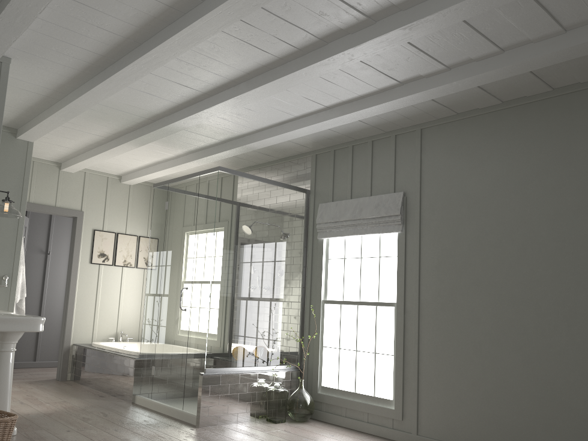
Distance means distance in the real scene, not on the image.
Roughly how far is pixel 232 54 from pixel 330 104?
1.11m

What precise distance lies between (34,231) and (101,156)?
99.5 inches

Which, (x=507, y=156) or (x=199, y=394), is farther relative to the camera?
(x=199, y=394)

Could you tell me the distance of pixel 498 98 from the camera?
4291mm

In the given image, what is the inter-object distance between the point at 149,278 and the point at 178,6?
3267 millimetres

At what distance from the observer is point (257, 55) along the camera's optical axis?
3.67 meters

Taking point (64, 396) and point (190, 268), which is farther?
point (64, 396)

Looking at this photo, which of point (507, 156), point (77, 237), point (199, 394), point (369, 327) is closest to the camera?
point (507, 156)

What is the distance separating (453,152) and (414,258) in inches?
37.9

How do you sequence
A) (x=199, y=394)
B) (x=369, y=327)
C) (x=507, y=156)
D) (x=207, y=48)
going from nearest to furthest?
(x=207, y=48)
(x=507, y=156)
(x=199, y=394)
(x=369, y=327)

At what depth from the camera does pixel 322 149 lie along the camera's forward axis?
18.7 feet

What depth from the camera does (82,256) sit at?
687 cm

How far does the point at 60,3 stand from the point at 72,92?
1.41m

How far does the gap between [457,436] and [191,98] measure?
3.47 meters

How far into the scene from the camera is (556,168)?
13.1ft

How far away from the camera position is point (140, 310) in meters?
7.39

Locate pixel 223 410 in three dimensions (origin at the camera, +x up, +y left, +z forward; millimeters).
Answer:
(-1716, 641, 4727)

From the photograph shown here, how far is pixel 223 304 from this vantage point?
4.89 meters

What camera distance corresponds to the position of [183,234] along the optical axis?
5258mm

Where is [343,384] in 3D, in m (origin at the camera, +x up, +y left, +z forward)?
(-1.57, -0.47, 5.08)

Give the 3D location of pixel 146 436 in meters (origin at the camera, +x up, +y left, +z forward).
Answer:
(-1.72, 1.17, 4.13)

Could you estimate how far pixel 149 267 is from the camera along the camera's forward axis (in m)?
5.66

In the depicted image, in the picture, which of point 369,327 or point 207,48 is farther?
point 369,327
